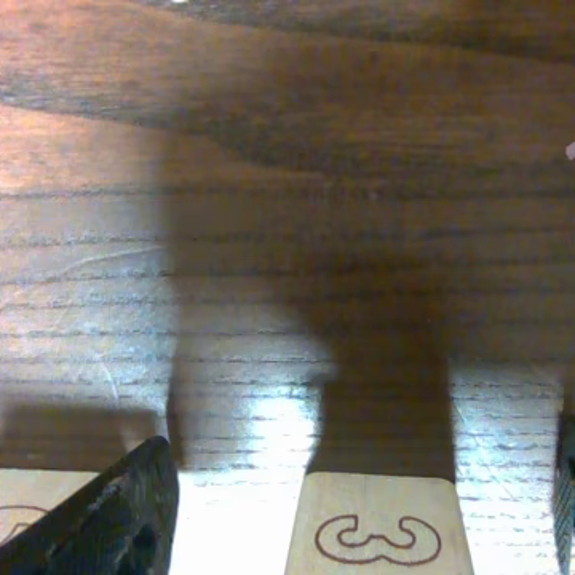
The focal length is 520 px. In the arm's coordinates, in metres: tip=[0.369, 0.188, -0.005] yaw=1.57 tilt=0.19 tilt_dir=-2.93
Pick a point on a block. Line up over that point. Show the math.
Block: at (379, 521)
Where the gripper would land: (353, 475)
Offset right in the image ≈ 0.005 m
Offset up in the image ≈ -0.004 m
Image right, in the arm's axes = (cos(yaw), sin(yaw)) = (cos(1.57), sin(1.57)) = (0.001, 1.000)
Image up, in the arm's axes = (-sin(yaw), cos(yaw)) = (-1.000, 0.001)
Move = offset right × image right + offset up × image up = 0.005 × (0.001, 1.000) + (-0.004) × (-1.000, 0.001) = (0.004, 0.005) m
Target = tip + move = (0.369, 0.188) + (0.004, 0.005) = (0.373, 0.193) m
Length of the move = √(0.004² + 0.005²) = 0.006 m
Lined up to begin with (within 0.02 m)? 0.006 < 0.02, so yes
